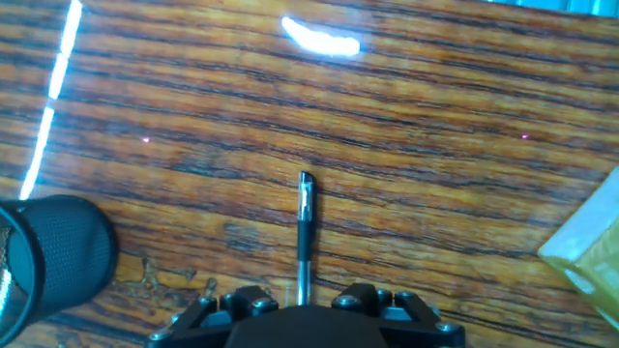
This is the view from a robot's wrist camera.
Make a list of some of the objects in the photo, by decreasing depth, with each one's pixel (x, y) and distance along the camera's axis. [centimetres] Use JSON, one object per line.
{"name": "black pen", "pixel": [308, 183], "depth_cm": 31.9}
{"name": "yellow and white package", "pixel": [585, 248], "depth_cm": 27.2}
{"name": "black mesh pen holder", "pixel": [58, 252], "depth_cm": 26.9}

